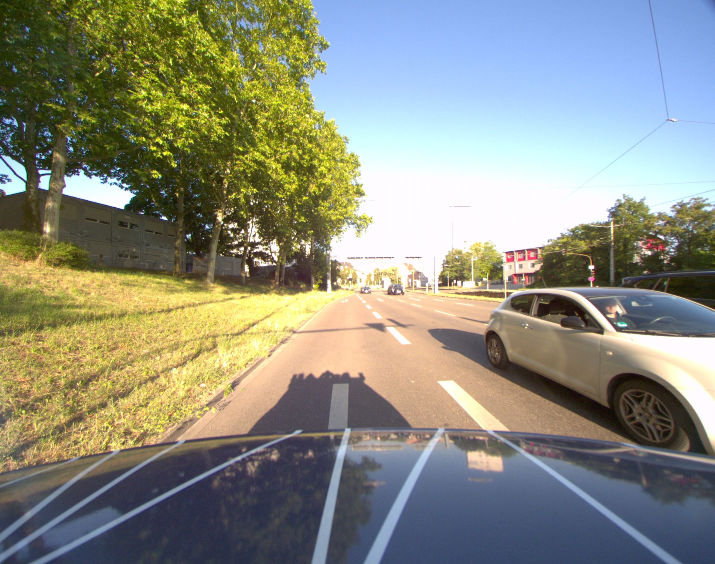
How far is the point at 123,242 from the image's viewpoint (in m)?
25.2

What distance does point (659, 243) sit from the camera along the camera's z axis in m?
37.3

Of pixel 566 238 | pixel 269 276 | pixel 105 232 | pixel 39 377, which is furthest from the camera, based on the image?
pixel 566 238

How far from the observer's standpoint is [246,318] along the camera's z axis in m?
12.4

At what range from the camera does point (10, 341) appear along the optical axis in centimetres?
470

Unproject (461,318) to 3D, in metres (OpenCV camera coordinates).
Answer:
(4.92, 1.74, 13.32)

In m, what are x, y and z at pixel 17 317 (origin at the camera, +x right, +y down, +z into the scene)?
(-7.27, 0.76, 5.62)

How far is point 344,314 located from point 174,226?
21227 millimetres

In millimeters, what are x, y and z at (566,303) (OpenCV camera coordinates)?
(2777, 285, 3784)

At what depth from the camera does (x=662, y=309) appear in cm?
329

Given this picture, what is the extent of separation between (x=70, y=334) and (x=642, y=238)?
60.6m

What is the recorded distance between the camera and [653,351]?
2722 millimetres

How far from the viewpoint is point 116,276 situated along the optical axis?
1280 centimetres

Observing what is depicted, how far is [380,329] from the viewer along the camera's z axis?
10.5m

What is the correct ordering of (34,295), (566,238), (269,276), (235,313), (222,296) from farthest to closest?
(566,238) → (269,276) → (222,296) → (235,313) → (34,295)

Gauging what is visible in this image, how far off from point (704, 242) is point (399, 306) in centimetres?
4753

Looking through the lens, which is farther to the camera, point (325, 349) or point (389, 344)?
point (389, 344)

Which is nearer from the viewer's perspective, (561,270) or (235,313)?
(235,313)

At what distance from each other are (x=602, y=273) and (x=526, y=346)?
6116 centimetres

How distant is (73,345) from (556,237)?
7570 cm

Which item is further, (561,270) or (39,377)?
(561,270)

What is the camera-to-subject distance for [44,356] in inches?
179

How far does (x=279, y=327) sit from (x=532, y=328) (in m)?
8.77
